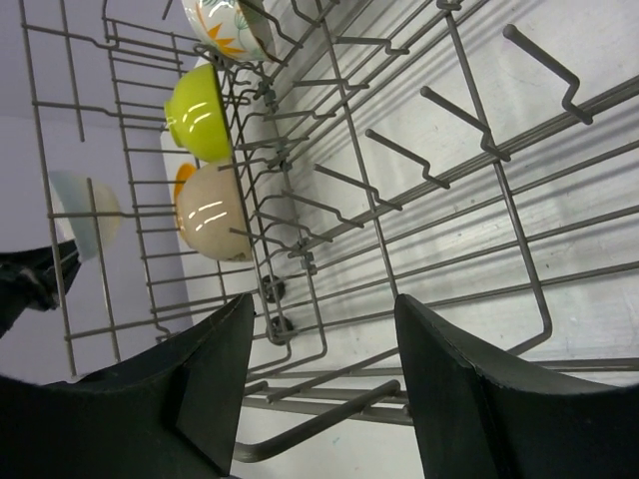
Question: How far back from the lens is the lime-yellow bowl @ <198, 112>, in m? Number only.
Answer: 0.394

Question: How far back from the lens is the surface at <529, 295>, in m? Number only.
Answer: 0.255

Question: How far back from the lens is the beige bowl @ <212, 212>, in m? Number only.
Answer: 0.372

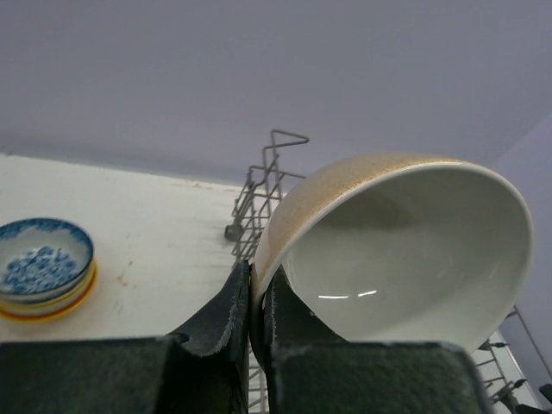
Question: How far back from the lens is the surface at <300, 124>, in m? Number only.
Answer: 0.667

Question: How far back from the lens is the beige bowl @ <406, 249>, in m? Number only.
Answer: 0.179

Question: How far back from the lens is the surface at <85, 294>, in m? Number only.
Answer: 0.442

